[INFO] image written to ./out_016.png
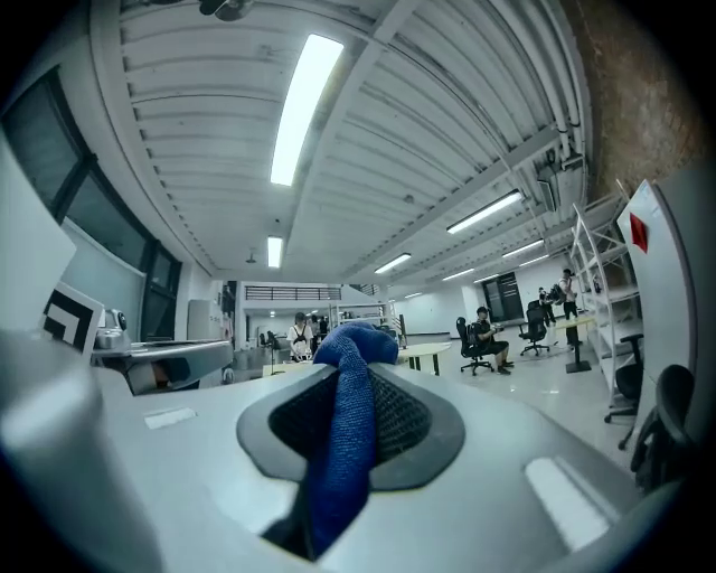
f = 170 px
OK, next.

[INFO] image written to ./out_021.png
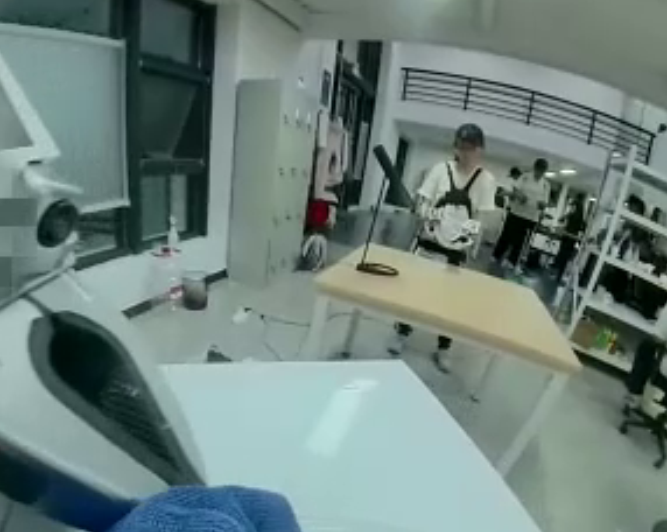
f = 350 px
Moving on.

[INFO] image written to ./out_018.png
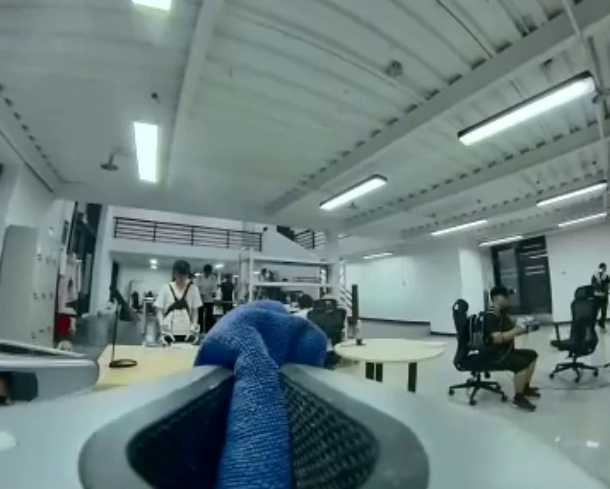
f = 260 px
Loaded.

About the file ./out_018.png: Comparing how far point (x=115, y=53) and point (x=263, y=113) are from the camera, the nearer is point (x=115, y=53).
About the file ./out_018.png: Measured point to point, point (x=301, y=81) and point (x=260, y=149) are 1.05 m apart.
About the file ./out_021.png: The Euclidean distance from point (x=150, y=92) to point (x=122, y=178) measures 0.69 m.
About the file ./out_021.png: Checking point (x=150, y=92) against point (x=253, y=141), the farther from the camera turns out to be point (x=253, y=141).
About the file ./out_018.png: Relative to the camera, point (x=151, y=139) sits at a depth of 1.73 m.
